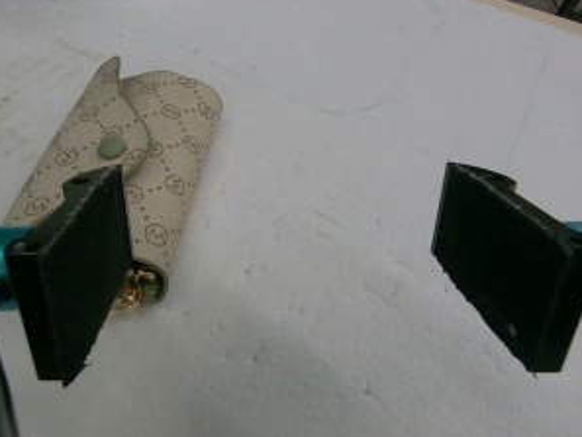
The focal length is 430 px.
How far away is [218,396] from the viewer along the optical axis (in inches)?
5.25

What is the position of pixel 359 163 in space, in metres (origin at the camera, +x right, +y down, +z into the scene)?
(0.032, -0.026, 0.209)

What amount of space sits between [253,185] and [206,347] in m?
0.08

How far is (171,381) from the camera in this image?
134 mm

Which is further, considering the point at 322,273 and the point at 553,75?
the point at 553,75

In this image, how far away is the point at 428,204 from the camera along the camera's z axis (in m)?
0.20

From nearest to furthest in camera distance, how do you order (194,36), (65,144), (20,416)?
1. (20,416)
2. (65,144)
3. (194,36)

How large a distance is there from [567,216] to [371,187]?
0.294ft

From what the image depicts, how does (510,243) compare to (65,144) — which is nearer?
(510,243)

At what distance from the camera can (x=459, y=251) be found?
0.10 metres

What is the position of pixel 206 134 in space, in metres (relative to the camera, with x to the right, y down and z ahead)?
(-0.037, -0.037, 0.185)

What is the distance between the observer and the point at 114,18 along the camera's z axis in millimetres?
265

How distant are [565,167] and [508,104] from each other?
0.167 feet

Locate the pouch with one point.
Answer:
[128, 171]

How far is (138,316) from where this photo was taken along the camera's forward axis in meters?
0.14

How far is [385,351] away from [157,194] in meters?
0.10

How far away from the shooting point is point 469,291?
102 millimetres

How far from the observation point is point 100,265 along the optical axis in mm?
86
